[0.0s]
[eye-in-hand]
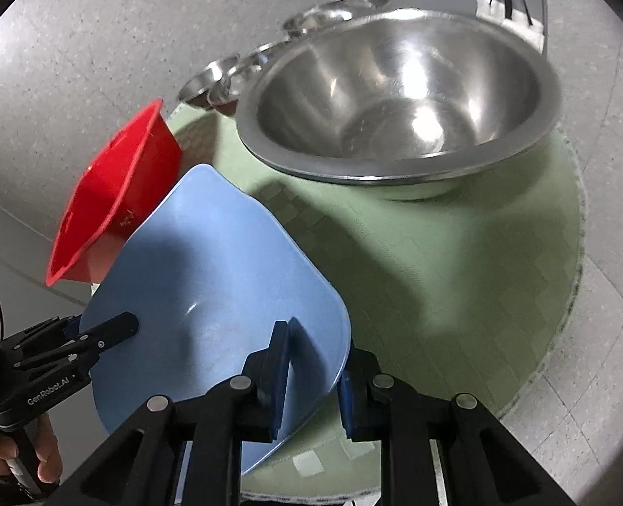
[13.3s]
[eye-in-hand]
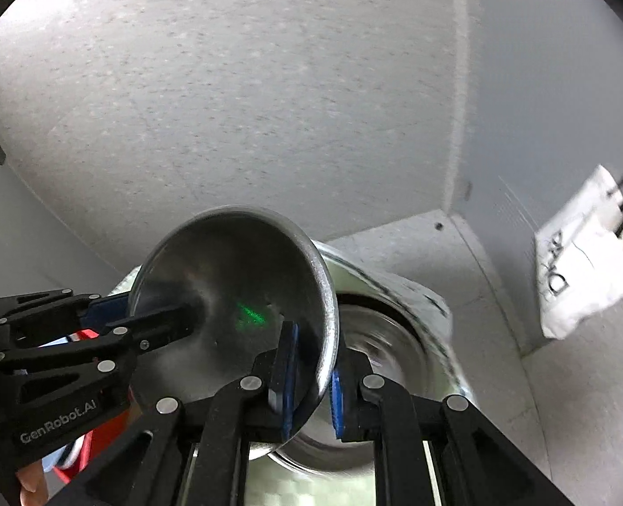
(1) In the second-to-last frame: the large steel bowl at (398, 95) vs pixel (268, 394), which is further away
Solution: large steel bowl at (398, 95)
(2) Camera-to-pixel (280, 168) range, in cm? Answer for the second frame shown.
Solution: 108.4
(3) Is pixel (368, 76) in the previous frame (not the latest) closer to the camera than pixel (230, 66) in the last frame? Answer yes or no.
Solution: Yes
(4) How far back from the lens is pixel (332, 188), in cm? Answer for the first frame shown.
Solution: 19.8
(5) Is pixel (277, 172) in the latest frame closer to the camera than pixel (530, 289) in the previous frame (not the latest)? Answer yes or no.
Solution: No
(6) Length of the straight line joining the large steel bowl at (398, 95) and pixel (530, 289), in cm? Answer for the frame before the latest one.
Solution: 19.2
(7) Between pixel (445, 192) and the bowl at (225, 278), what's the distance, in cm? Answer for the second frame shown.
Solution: 145.6
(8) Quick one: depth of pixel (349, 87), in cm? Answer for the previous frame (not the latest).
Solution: 20.9
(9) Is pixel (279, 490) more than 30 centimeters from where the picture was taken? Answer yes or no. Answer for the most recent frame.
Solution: No
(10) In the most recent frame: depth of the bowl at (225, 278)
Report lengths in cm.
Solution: 15.6
